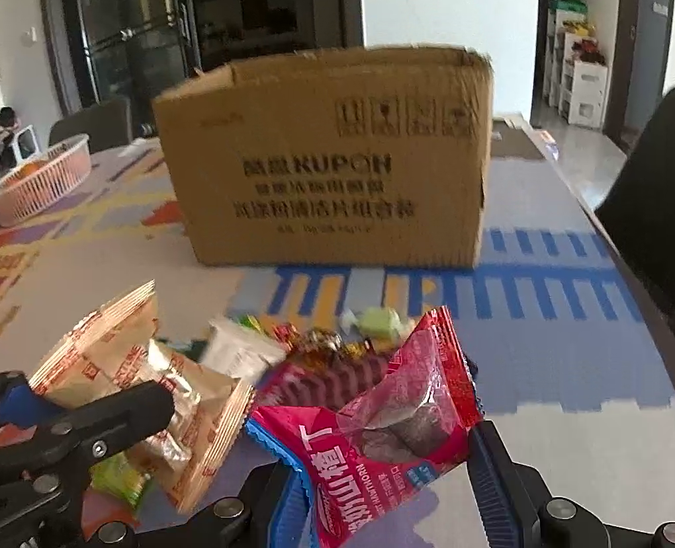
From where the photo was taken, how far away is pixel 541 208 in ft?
1.211

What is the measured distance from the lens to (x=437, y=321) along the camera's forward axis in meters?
0.121

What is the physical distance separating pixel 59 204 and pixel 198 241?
488 millimetres

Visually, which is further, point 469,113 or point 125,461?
point 469,113

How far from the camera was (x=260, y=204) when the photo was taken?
11.65 inches

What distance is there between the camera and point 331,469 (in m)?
0.097

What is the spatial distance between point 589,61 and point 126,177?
3.642 m

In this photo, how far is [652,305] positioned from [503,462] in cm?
25.8

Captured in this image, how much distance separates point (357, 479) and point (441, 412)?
29 mm

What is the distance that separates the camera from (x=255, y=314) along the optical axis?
0.291 meters

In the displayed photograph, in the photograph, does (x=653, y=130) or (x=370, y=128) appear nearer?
(x=370, y=128)

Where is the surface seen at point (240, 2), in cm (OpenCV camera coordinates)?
(-98.5, -254.9, 312.9)

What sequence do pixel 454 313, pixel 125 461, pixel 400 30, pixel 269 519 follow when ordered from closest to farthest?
pixel 269 519, pixel 125 461, pixel 454 313, pixel 400 30

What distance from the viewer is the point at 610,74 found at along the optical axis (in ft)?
8.426

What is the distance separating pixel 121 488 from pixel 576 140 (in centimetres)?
341.7

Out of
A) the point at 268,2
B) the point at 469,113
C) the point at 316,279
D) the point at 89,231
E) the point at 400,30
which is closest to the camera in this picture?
the point at 469,113

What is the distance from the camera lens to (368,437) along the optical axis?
99 mm

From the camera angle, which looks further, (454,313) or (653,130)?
(653,130)

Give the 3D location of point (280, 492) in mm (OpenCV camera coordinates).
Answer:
(-14, 47, 79)

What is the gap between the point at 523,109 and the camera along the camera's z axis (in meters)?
1.314

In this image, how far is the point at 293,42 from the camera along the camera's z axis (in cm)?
307.9

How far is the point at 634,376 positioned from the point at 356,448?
206 mm

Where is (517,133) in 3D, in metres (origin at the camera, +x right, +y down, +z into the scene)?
(0.272, -0.228, 0.567)
